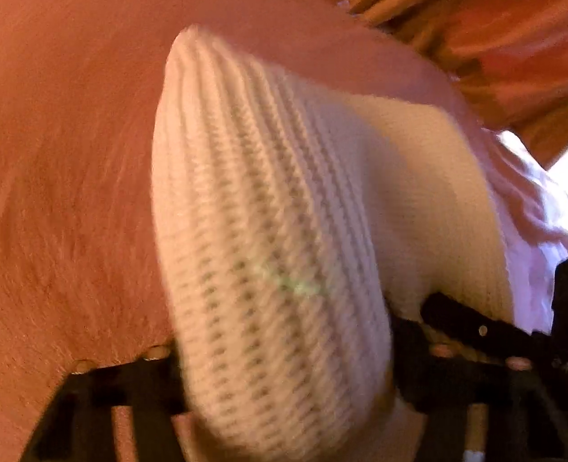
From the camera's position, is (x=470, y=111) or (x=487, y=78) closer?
(x=487, y=78)

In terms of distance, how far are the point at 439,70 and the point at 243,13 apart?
479mm

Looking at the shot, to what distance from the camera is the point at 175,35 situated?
0.179m

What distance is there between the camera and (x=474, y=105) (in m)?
0.507

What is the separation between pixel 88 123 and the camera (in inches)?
5.11

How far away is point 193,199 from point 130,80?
0.466 ft

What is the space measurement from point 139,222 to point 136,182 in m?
0.023

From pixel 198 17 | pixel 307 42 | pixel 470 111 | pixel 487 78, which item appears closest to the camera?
pixel 198 17

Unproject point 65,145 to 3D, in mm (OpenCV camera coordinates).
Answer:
(-130, -49, 119)

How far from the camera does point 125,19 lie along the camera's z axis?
0.519 ft

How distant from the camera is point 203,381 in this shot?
0.067 m

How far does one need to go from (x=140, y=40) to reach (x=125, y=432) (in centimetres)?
26.3

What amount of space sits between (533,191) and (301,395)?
2.709ft

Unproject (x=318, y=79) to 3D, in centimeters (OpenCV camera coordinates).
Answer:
(3.4, -15.3, 24.8)

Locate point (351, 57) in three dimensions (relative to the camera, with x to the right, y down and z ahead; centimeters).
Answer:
(8.6, -22.5, 30.0)

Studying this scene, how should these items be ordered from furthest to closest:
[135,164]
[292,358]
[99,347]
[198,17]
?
[198,17], [135,164], [99,347], [292,358]

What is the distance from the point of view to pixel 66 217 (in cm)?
11.3

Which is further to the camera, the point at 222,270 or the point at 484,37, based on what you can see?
the point at 484,37

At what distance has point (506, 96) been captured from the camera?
42.5cm

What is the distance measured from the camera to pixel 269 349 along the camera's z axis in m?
0.068

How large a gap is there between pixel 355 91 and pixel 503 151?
548mm

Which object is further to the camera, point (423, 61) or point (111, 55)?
point (423, 61)

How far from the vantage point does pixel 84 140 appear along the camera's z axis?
0.416 ft
